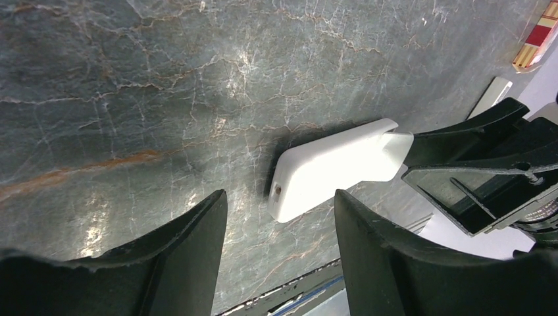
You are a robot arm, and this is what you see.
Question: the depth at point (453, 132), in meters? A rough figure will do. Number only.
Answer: 0.24

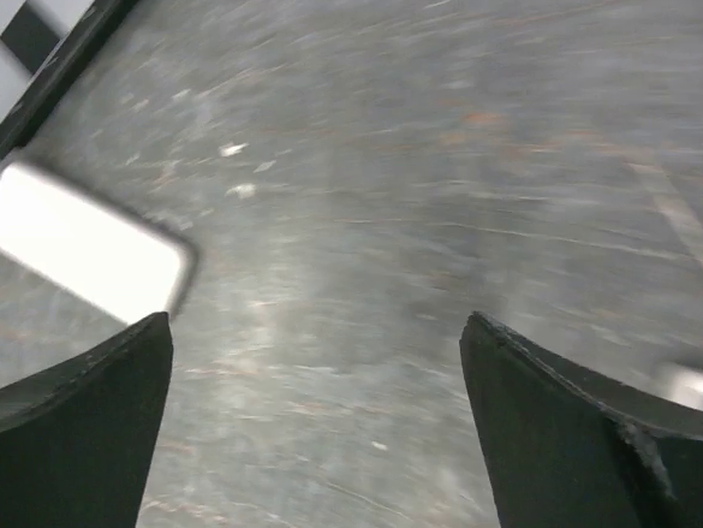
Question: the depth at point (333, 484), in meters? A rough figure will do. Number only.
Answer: 0.29

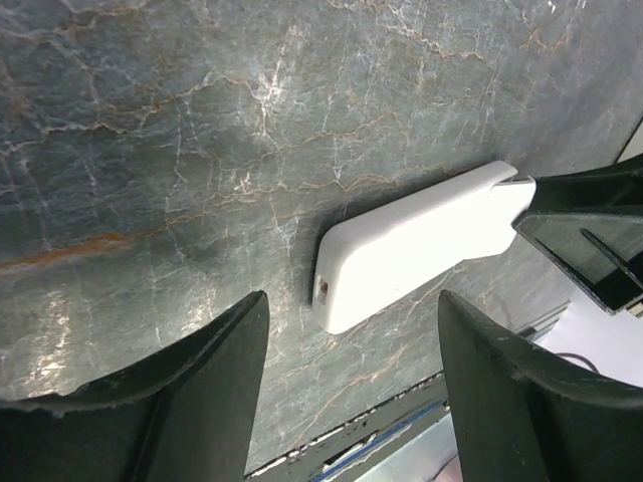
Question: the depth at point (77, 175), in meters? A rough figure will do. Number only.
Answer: 0.10

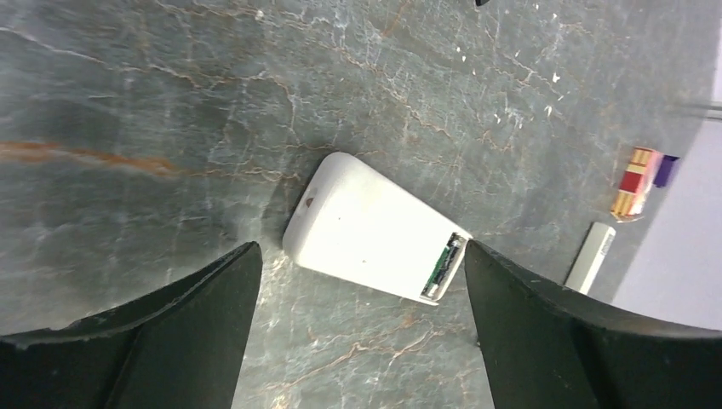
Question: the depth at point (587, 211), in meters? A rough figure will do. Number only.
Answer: 0.43

